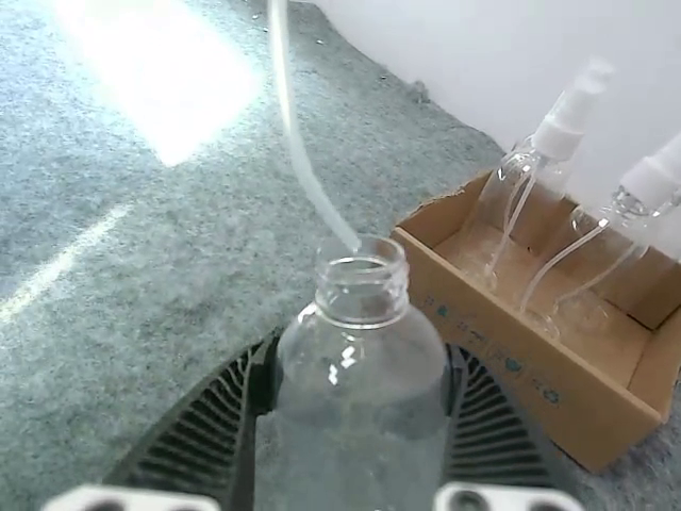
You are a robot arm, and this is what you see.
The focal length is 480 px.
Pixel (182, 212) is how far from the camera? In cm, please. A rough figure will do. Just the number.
31
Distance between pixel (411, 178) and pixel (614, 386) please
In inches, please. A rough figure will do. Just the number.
10
